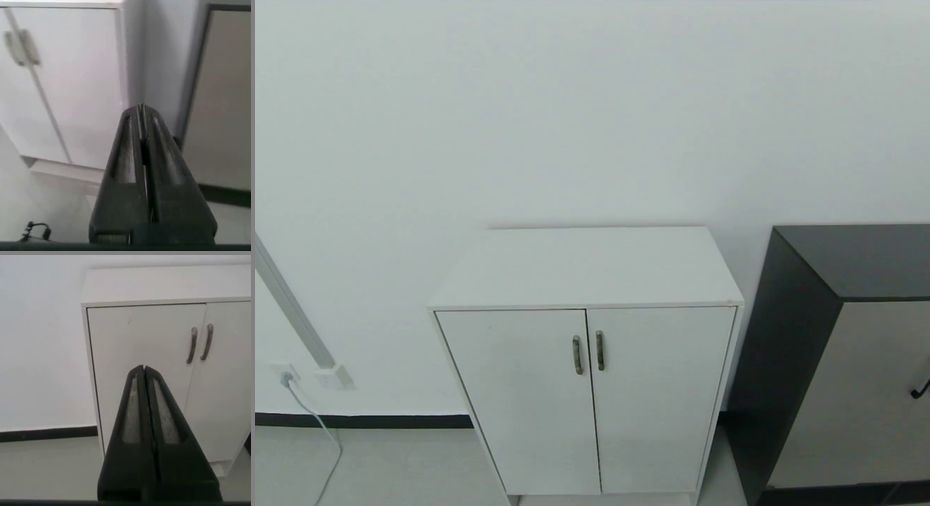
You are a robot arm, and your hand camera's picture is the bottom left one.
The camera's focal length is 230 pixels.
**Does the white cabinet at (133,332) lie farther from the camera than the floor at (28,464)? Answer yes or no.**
No

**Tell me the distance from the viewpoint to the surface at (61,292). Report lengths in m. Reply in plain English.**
From the lens, the surface at (61,292) is about 0.668 m away.

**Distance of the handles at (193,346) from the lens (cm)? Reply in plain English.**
The depth of the handles at (193,346) is 47.8 cm.

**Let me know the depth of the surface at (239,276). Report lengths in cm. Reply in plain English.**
Seen from the camera, the surface at (239,276) lies at a depth of 55.2 cm.

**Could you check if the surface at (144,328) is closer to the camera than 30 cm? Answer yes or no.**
No

